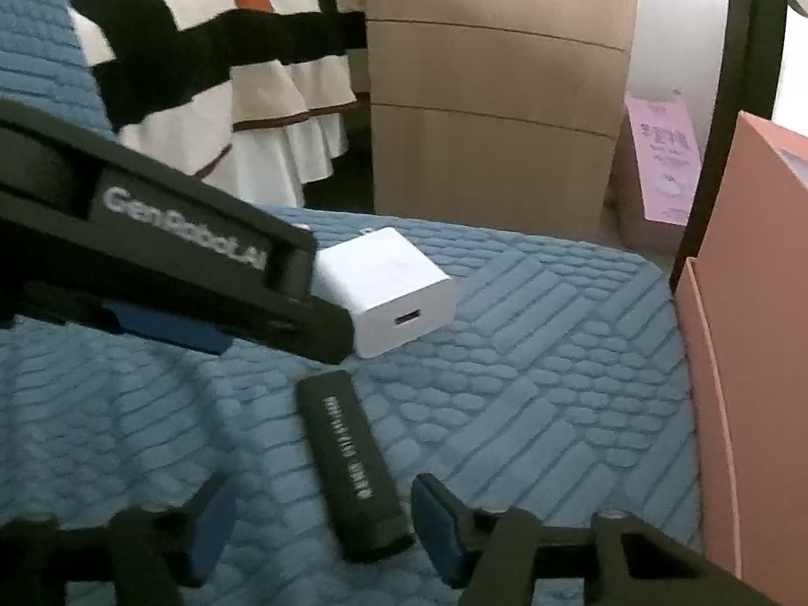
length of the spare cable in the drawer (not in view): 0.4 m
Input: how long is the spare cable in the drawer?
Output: 0.4 m
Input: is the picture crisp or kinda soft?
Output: it's a bit soft and grainy, especially the gripper parts up close.
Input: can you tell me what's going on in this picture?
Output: a gripper is over a blue quilted cover with a small black stick-like object and a white charger-looking block on it, with a pinkish box off to the right.
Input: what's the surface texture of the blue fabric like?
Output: quilted, with raised stripes and pebble-like bumps
Input: For the object seen at 354,471 and the blue textured cover seen at 529,373, whose distance to the camera is larger?
Output: The farther one is the blue textured cover.
Input: Set the gripper width for the object seen at 354,471: how wide is it (cm)?
Output: The object seen at 354,471: about 2.5cm.
